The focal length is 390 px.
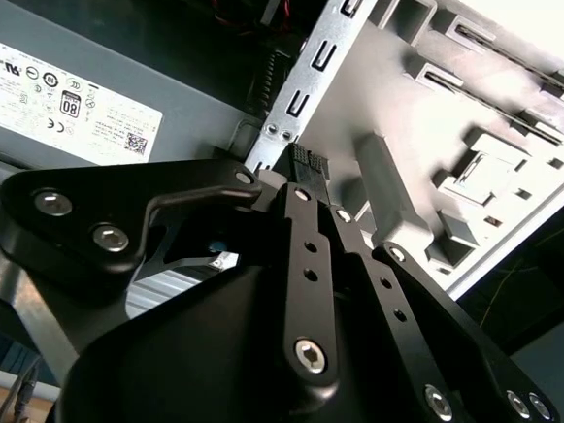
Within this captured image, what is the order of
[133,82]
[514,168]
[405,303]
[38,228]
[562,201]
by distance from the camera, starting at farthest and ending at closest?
[562,201], [514,168], [133,82], [405,303], [38,228]

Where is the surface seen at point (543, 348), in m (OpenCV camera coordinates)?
(1.214, 0.639, 1.800)

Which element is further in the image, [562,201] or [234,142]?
[562,201]

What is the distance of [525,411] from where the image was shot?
0.266 ft

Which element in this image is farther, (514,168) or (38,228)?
(514,168)

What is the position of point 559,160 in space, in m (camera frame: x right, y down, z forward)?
(0.265, -0.049, 0.370)

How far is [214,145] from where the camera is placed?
19.1 centimetres

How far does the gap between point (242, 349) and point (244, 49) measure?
0.781 ft

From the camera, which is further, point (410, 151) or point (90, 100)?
point (410, 151)

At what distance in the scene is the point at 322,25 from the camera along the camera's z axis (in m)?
0.146

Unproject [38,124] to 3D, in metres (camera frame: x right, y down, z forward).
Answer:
(-0.122, -0.043, 0.187)

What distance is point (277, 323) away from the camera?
7.2 centimetres

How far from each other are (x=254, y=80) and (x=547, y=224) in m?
1.544

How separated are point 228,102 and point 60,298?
0.431 feet

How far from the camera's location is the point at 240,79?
21.5cm

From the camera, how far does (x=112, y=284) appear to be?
0.235 feet

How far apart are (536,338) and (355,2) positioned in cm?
213.5

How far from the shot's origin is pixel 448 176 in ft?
1.187

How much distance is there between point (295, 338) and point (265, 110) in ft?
0.484

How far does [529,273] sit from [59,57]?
1.801 metres

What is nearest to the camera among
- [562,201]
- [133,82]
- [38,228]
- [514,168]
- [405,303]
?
[38,228]

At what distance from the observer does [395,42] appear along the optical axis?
305 mm

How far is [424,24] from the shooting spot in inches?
10.36
